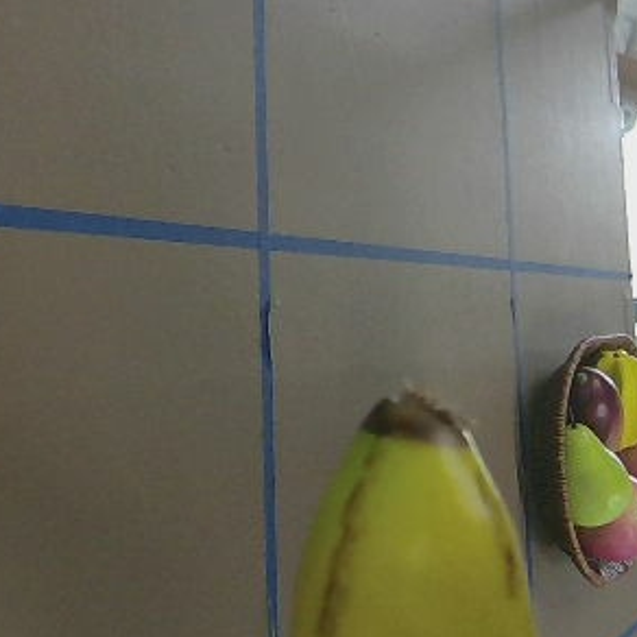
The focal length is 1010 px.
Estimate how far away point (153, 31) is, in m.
0.54
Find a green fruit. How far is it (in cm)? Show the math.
Position in the image: (596, 474)
Endpoints: (595, 435), (602, 525)
Size in the image = √((602 − 595)² + (525 − 435)²) = 90 px
Real size ≈ 7.5 cm
Depth = focal length × real size / size in the image = 1010 × 7.5 / 90 = 84.2 cm
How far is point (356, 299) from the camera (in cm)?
69.3
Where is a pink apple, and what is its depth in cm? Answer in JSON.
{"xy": [620, 539], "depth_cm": 92.3}
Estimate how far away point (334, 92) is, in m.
0.69
